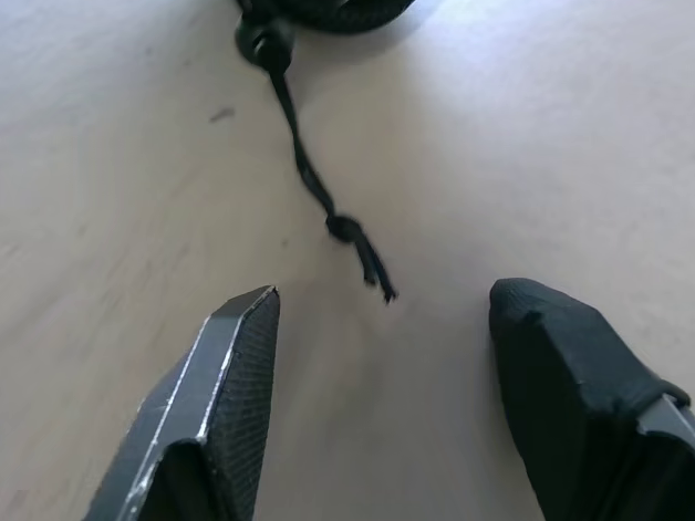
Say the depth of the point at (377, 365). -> About 9.7 cm.
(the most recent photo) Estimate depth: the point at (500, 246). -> About 10.9 cm.
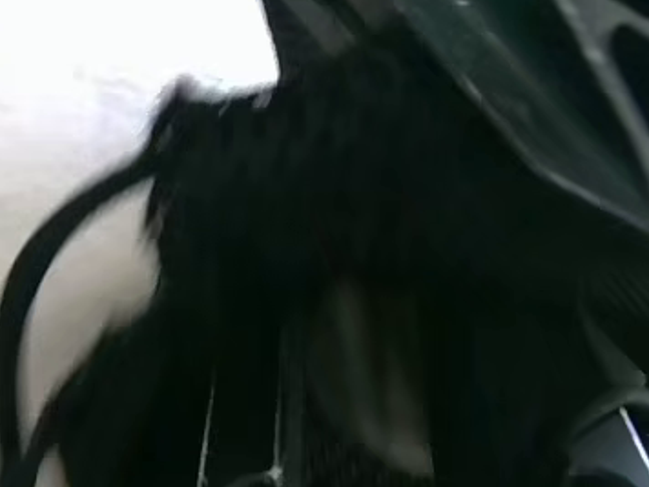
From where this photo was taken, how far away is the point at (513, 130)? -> About 6.1 cm.
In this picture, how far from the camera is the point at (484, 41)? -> About 5.8 cm.
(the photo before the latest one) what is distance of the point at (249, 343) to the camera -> About 7.8 cm.
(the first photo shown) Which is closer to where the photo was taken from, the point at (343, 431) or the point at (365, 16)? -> The point at (343, 431).
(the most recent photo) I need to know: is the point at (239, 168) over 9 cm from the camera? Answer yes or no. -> No.
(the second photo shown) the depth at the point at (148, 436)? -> About 6.2 cm.
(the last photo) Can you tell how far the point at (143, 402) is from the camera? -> About 6.5 cm.
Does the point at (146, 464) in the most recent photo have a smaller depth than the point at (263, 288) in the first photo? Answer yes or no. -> Yes.
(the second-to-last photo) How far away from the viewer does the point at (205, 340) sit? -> About 7.2 cm.
